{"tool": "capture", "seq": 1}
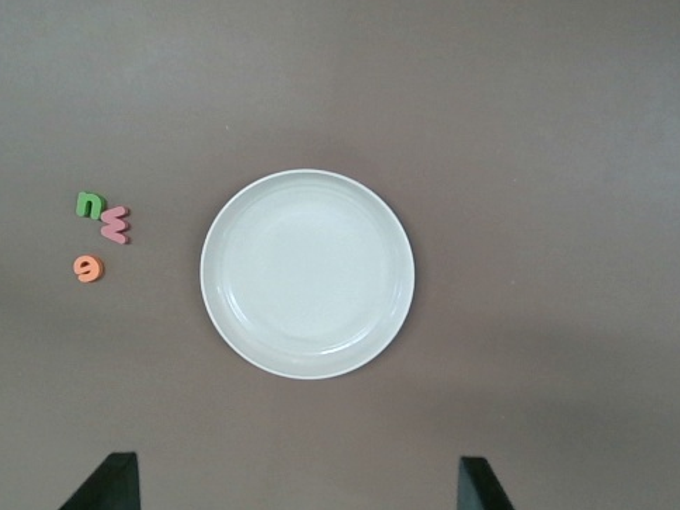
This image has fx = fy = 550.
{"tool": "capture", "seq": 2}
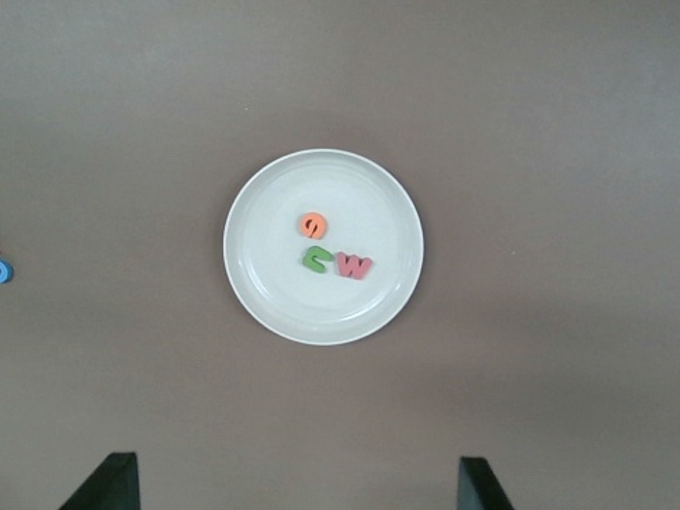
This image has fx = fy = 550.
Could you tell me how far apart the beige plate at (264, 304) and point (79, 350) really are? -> approx. 21.9 centimetres
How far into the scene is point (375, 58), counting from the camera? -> approx. 52.9 centimetres
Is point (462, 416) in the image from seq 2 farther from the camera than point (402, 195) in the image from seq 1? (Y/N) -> Y
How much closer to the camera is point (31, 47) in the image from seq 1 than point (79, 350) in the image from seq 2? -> 8.8 centimetres
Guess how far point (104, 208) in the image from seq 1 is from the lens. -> approx. 52.7 centimetres
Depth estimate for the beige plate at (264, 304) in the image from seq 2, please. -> approx. 56.7 centimetres
